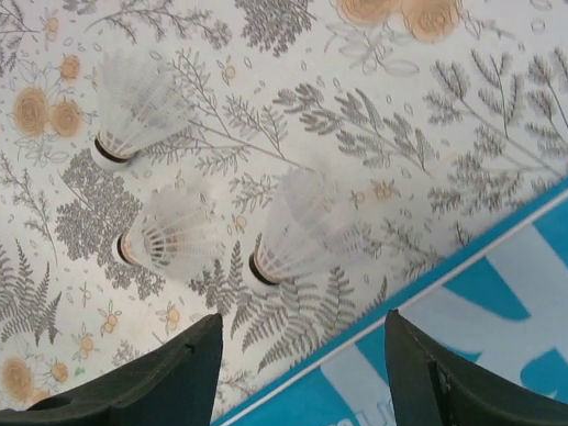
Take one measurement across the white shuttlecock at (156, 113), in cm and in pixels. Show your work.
True span ≈ 6.7 cm
Opposite edges: (98, 109), (190, 116)
Apparent span = √((190 - 98)² + (116 - 109)²) = 92 px
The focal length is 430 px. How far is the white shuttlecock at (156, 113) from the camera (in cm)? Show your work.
Depth = focal length · true span / apparent span = 430 · 6.7 / 92 = 31.3 cm
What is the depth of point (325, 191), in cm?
27.1
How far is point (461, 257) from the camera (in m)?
0.232
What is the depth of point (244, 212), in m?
0.293
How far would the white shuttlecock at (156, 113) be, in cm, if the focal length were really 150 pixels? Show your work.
Depth = focal length · true span / apparent span = 150 · 6.7 / 92 = 10.9 cm
